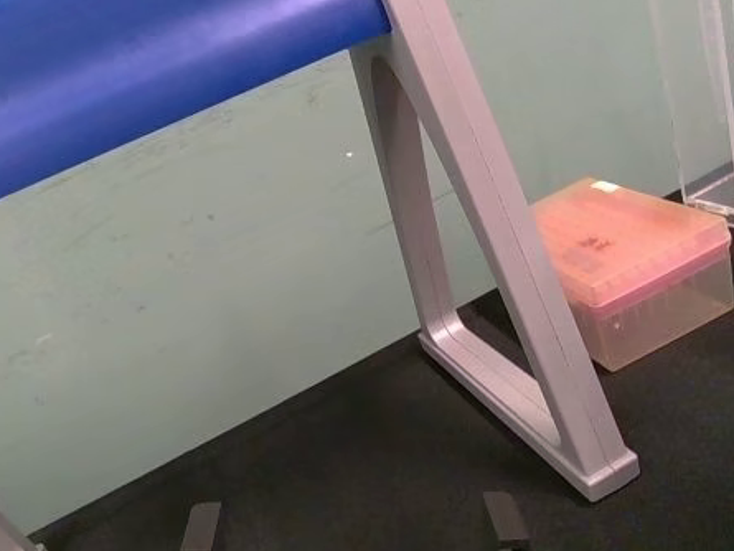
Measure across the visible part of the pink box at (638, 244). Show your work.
Actual size ≈ 8.6 cm
Opposite edges: (613, 184), (678, 337)
Apparent size = √((678 - 613)² + (337 - 184)²) = 166 px
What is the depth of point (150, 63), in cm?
21.7
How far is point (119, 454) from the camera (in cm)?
71.3
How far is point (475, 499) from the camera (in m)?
0.293
